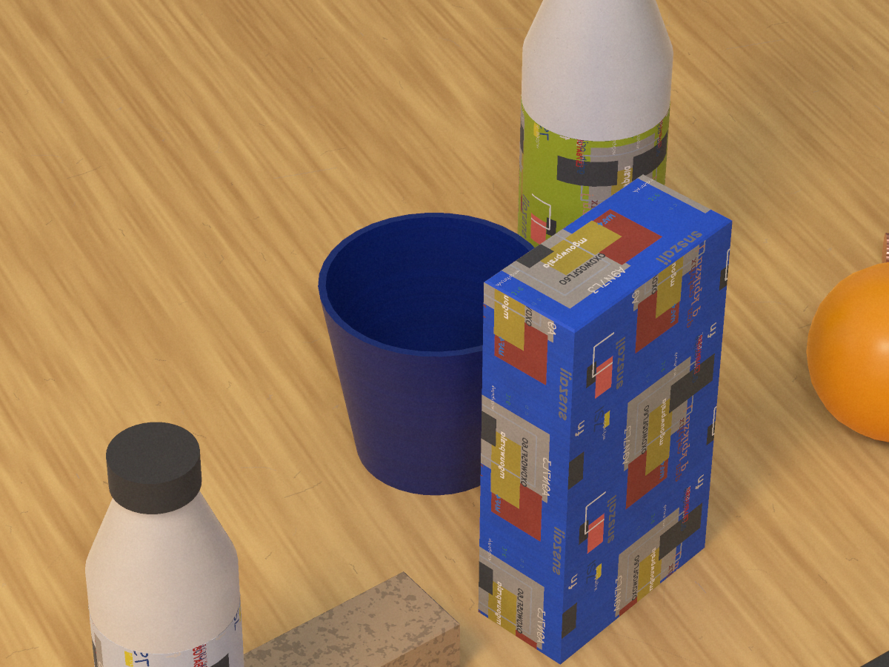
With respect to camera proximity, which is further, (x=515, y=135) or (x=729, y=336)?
(x=515, y=135)

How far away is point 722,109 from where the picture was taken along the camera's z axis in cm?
135.7

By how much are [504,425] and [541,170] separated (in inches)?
6.53

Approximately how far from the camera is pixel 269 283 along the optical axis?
4.107 ft

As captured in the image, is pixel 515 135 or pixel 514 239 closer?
pixel 514 239

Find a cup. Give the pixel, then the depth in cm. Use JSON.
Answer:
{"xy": [421, 310], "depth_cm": 117.2}

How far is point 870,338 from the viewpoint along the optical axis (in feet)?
3.712

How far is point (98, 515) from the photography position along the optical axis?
44.73 inches

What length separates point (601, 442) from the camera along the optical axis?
40.19 inches

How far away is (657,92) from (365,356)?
0.159m

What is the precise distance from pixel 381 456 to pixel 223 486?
0.065 meters

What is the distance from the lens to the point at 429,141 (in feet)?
4.380

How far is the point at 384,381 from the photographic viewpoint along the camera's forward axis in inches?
43.34

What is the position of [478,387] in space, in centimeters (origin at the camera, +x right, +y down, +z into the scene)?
(1.3, 2.1, 110.2)

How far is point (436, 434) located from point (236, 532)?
88mm

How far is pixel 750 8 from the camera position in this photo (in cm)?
142.5

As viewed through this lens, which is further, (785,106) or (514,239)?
(785,106)

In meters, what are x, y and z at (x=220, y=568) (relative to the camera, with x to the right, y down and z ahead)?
(-0.073, 0.077, 0.940)
